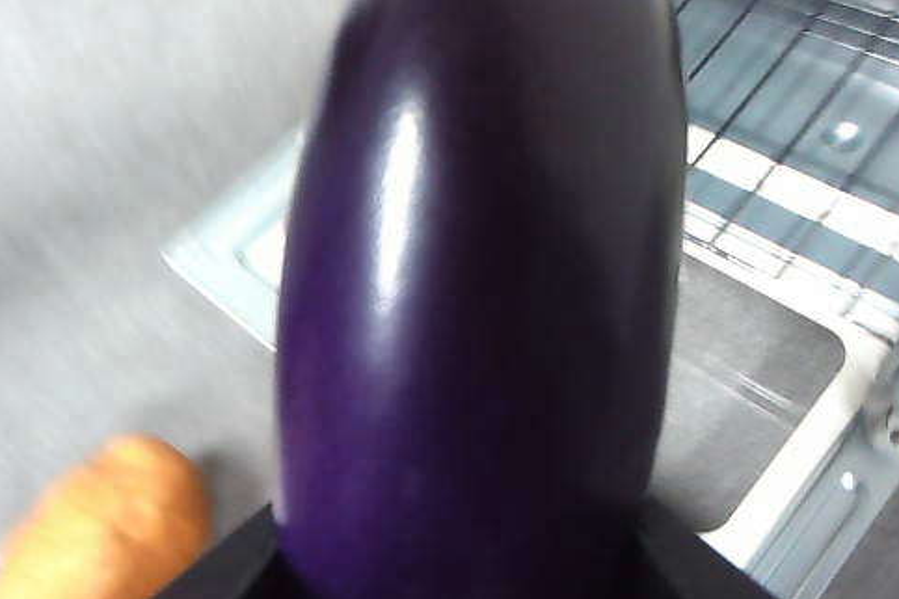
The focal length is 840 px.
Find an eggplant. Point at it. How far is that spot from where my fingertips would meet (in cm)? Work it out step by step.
Where the fingertips would meet: pixel (462, 509), depth ≈ 12.3 cm
Eggplant: pixel (484, 250), depth ≈ 7.7 cm
Forward = object depth − fingertip depth = 7.7 − 12.3 = -4.6 cm
Right of the fingertips ≈ 0.2 cm
Down from the fingertips ≈ -3.5 cm
Straight-line distance = √(forward² + right² + down²) = √((-4.6)² + 0.2² + (-3.5)²) = 5.8 cm
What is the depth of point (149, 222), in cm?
46.4
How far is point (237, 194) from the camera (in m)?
0.458
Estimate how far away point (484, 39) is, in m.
0.077
